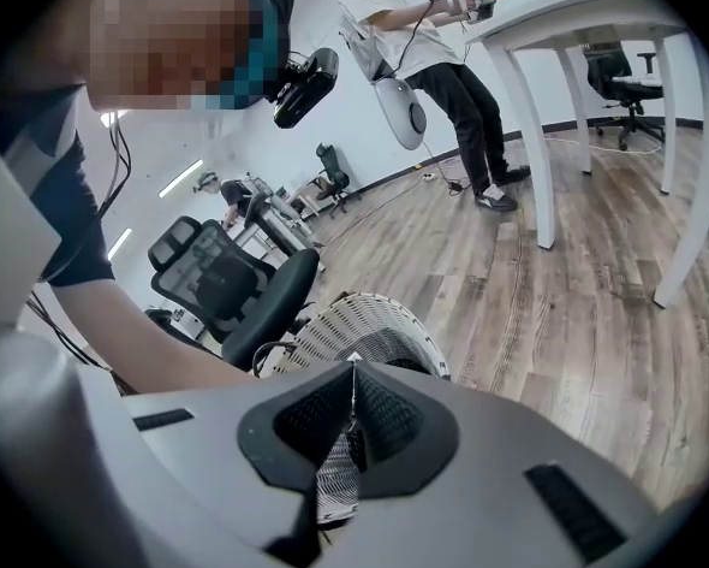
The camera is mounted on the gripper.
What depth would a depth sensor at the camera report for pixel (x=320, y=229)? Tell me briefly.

3.11 meters.

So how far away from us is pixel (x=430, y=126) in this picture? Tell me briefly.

Looks like 1.61 meters.

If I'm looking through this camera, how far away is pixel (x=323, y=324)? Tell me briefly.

Somewhere near 0.46 meters.

